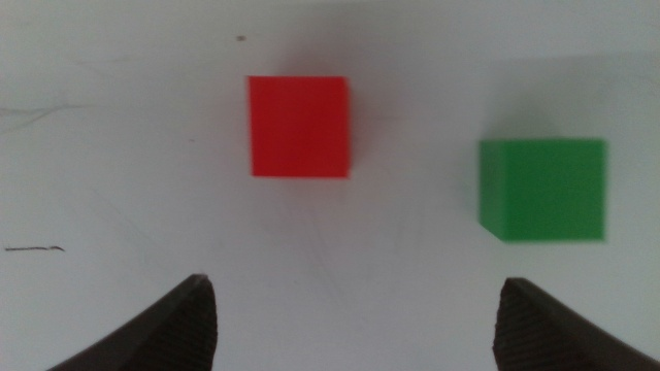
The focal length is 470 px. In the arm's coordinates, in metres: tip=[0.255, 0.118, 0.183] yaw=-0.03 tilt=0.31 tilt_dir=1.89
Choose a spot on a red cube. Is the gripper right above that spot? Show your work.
Red cube: at (299, 126)
Going straight down, the gripper lands at: (371, 220)
Gap right in the image ≈ -0.034 m
Gap up in the image ≈ 0.053 m
Image right, in the arm's axes = (cos(yaw), sin(yaw)) = (cos(-0.03), sin(-0.03)) = (1.000, -0.030)
Image up, in the arm's axes = (-sin(yaw), cos(yaw)) = (0.030, 1.000)
Move = gap right × image right + gap up × image up = -0.034 × (1.000, -0.030) + 0.053 × (0.030, 1.000) = (-0.032, 0.054) m
New position = tip + move = (0.255, 0.118) + (-0.032, 0.054) = (0.223, 0.172) m
Length of the move = √((-0.032)² + 0.054²) = 0.063 m
Lined up (within 0.02 m)? 0.063 ≥ 0.02, so no
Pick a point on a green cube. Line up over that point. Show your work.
Green cube: at (542, 188)
Going straight down, the gripper lands at: (371, 220)
Gap right in the image ≈ 0.083 m
Gap up in the image ≈ 0.024 m
Image right, in the arm's axes = (cos(yaw), sin(yaw)) = (cos(-0.03), sin(-0.03)) = (1.000, -0.030)
Image up, in the arm's axes = (-sin(yaw), cos(yaw)) = (0.030, 1.000)
Move = gap right × image right + gap up × image up = 0.083 × (1.000, -0.030) + 0.024 × (0.030, 1.000) = (0.084, 0.022) m
New position = tip + move = (0.255, 0.118) + (0.084, 0.022) = (0.339, 0.140) m
Length of the move = √(0.084² + 0.022²) = 0.087 m
Lined up before the move (within 0.02 m)? 0.087 ≥ 0.02, so no
